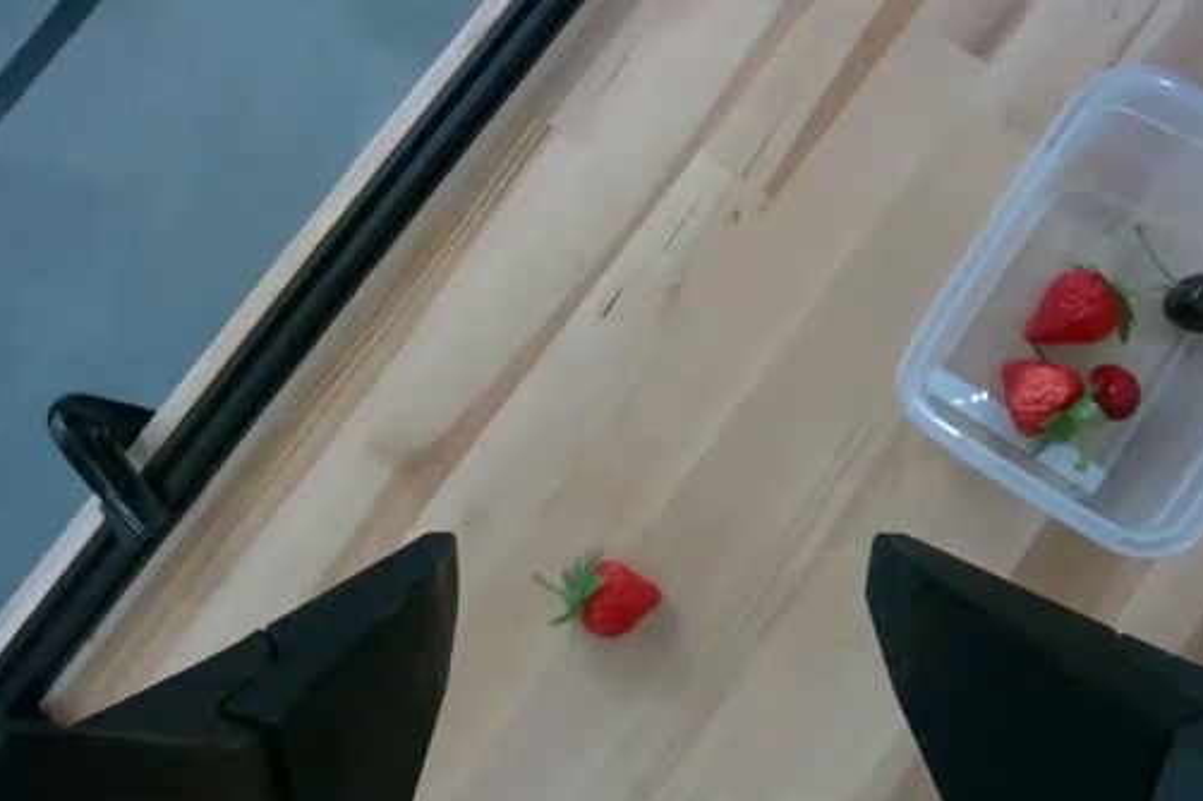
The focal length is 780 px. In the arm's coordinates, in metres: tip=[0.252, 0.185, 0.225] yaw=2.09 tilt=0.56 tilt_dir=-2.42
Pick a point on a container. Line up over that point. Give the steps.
Container: at (1161, 157)
Going straight down, the gripper lands at: (703, 587)
Gap right in the picture ≈ 0.211 m
Gap up in the picture ≈ 0.189 m
Picture right, in the arm's axes = (cos(yaw), sin(yaw)) = (cos(2.09), sin(2.09)) = (-0.496, 0.868)
Picture up, in the arm's axes = (-sin(yaw), cos(yaw)) = (-0.868, -0.496)
Move = gap right · picture right + gap up · picture up = 0.211 · (-0.496, 0.868) + 0.189 · (-0.868, -0.496) = (-0.269, 0.089) m
New position = tip + move = (0.252, 0.185) + (-0.269, 0.089) = (-0.017, 0.274) m
Length of the move = √((-0.269)² + 0.089²) = 0.283 m
Already lined up (within 0.02 m)? 0.283 ≥ 0.02, so no
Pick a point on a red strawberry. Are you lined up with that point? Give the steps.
Red strawberry: at (1086, 308)
Going straight down, the gripper lands at: (703, 587)
Gap right in the picture ≈ 0.159 m
Gap up in the picture ≈ 0.111 m
Picture right, in the arm's axes = (cos(yaw), sin(yaw)) = (cos(2.09), sin(2.09)) = (-0.496, 0.868)
Picture up, in the arm's axes = (-sin(yaw), cos(yaw)) = (-0.868, -0.496)
Move = gap right · picture right + gap up · picture up = 0.159 · (-0.496, 0.868) + 0.111 · (-0.868, -0.496) = (-0.175, 0.083) m
New position = tip + move = (0.252, 0.185) + (-0.175, 0.083) = (0.077, 0.268) m
Length of the move = √((-0.175)² + 0.083²) = 0.194 m
Lined up (within 0.02 m)? 0.194 ≥ 0.02, so no
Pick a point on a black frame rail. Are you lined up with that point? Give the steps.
Black frame rail: at (5, 696)
Going straight down, the gripper lands at: (703, 587)
Gap right in the picture ≈ -0.317 m
Gap up in the picture ≈ -0.050 m
Picture right, in the arm's axes = (cos(yaw), sin(yaw)) = (cos(2.09), sin(2.09)) = (-0.496, 0.868)
Picture up, in the arm's axes = (-sin(yaw), cos(yaw)) = (-0.868, -0.496)
Move = gap right · picture right + gap up · picture up = -0.317 · (-0.496, 0.868) + (-0.050) · (-0.868, -0.496) = (0.201, -0.250) m
New position = tip + move = (0.252, 0.185) + (0.201, -0.250) = (0.453, -0.065) m
Length of the move = √(0.201² + (-0.250)²) = 0.321 m
Lined up (within 0.02 m)? 0.321 ≥ 0.02, so no
